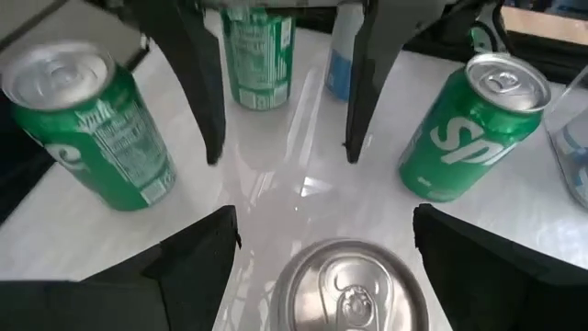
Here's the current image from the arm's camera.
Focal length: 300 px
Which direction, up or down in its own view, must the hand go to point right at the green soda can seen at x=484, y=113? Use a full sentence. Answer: To face the green soda can seen at x=484, y=113 head-on, the arm should shift in its camera frame up.
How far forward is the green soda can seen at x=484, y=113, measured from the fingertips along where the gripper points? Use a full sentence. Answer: Depth-wise, along the approach, the green soda can seen at x=484, y=113 lies in front of the fingers by 3.6in.
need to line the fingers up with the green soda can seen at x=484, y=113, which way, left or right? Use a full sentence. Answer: With respect to the fingers, the green soda can seen at x=484, y=113 is located on the right.
